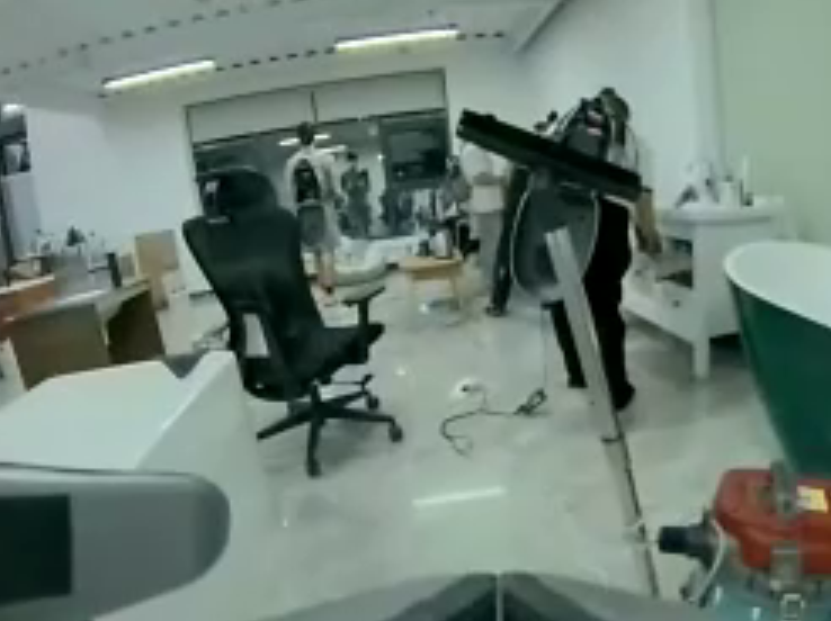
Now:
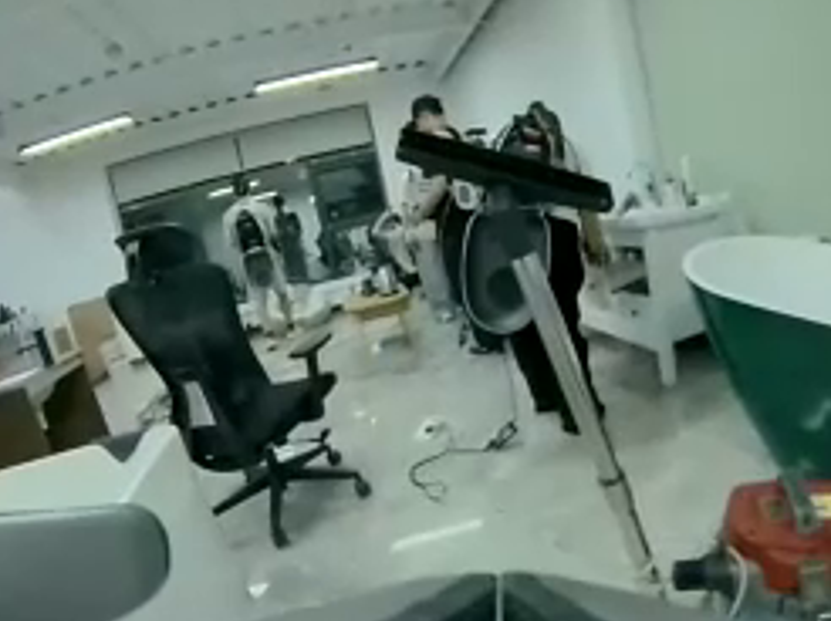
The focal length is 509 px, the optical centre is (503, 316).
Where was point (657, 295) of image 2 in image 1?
[700, 289]
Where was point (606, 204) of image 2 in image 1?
[647, 196]
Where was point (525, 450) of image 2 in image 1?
[551, 419]
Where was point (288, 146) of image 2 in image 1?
[363, 103]
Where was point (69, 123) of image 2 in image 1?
[153, 61]
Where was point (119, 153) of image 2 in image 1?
[198, 95]
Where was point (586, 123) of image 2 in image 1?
[653, 111]
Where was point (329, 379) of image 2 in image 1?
[377, 329]
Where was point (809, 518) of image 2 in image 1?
[789, 504]
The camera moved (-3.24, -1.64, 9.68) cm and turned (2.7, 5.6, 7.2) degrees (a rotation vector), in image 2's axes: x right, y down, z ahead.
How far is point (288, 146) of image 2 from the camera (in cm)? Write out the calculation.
Same point in image 1: (363, 103)
Lens distortion: too large to triangulate
Depth ≈ 460.1 cm
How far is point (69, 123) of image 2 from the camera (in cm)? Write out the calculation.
Same point in image 1: (153, 61)
Lens distortion: too large to triangulate
Depth ≈ 369.4 cm
